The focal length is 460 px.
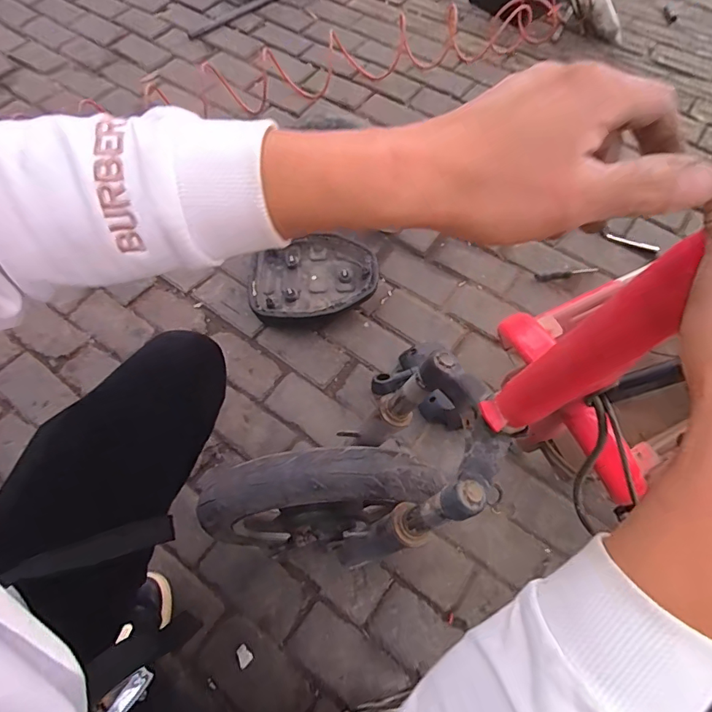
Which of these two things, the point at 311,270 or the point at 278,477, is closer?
the point at 278,477

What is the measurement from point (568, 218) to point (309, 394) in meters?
0.788

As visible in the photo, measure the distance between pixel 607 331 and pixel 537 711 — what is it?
0.740 ft

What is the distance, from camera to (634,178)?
0.649ft

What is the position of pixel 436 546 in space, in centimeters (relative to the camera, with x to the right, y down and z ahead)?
(14.3, 33.7, 81.9)

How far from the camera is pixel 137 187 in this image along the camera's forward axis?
227mm

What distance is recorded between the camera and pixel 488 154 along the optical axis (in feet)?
0.672

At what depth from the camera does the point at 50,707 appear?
271 mm

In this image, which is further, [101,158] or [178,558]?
[178,558]

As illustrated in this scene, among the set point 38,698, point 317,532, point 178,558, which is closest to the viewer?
point 38,698

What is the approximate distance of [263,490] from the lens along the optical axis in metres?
0.543

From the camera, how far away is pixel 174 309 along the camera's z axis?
104.8cm

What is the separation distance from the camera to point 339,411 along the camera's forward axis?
36.96 inches

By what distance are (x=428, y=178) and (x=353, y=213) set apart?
38 mm

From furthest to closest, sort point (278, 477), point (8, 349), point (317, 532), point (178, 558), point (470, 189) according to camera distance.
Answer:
point (8, 349) → point (178, 558) → point (317, 532) → point (278, 477) → point (470, 189)

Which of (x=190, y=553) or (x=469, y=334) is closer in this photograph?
(x=190, y=553)

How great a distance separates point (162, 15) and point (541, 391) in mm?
1866

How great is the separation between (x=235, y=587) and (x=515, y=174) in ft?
2.669

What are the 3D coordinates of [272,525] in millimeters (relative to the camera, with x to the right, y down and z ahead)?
(-134, 271, 742)

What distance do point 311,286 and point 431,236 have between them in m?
0.329

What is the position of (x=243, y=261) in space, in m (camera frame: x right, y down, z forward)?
(-0.269, -0.228, 1.111)

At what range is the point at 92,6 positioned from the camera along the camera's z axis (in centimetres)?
160.7

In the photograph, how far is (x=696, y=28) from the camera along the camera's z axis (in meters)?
1.475
